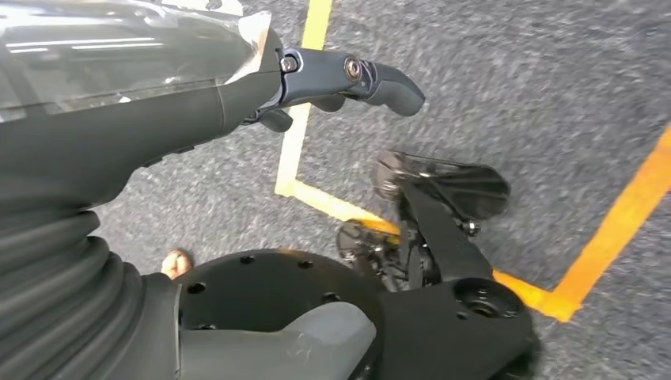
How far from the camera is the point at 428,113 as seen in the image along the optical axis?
0.594 metres

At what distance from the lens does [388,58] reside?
23.16 inches

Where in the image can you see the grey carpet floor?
(538, 88)
